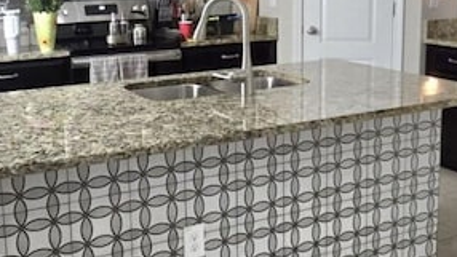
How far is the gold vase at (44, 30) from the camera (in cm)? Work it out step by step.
Opposite edges: (44, 11), (44, 53)
Physical size: about 26.7 cm
Size in pixels = 53 - 11 = 42 px
Focal length: about 620 px
Distance = focal length * physical size / size in pixels = 620 * 26.7 / 42 = 394.1 cm
